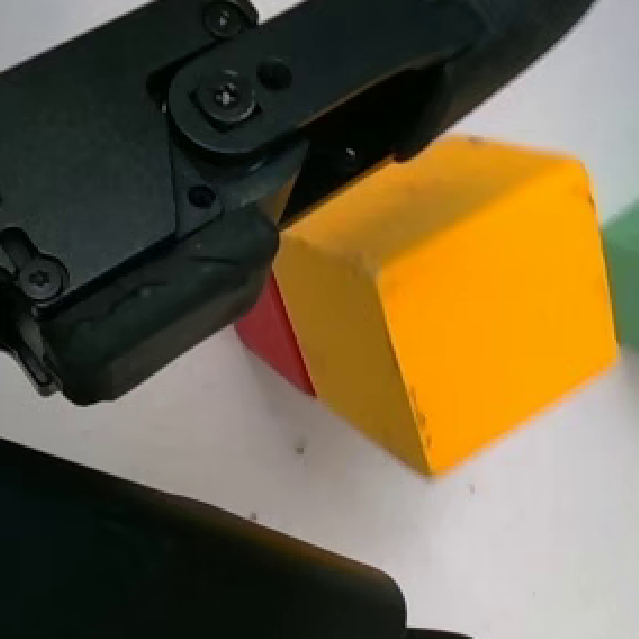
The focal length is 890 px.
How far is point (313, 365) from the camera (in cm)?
19.8
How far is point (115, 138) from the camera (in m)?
0.08
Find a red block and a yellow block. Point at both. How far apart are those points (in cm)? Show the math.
Red block: at (268, 334), depth ≈ 21.5 cm
Yellow block: at (442, 289), depth ≈ 15.4 cm
Offset in the image plane ≈ 3.5 cm
Depth offset = 21.5 - 15.4 = 6.1 cm
Total distance = √(offset in the image plane² + depth offset²) = √(3.5² + 6.1²) = 7.0 cm
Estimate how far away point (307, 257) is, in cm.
16.9
